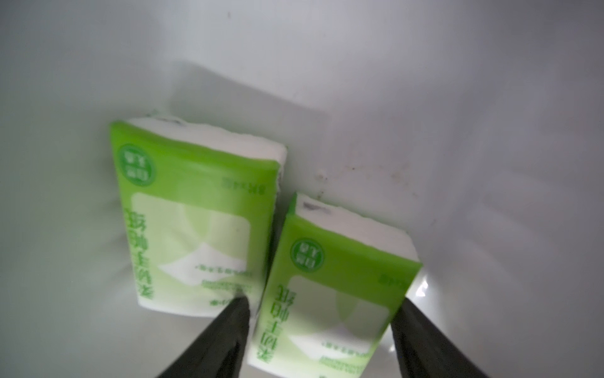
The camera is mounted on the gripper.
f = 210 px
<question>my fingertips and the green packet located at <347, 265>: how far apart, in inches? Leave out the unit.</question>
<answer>1.2</answer>
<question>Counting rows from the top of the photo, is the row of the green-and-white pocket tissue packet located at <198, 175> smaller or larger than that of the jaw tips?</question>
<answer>smaller</answer>
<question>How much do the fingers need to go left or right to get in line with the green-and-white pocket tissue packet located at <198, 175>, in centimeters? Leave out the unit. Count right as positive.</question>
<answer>-4.3</answer>
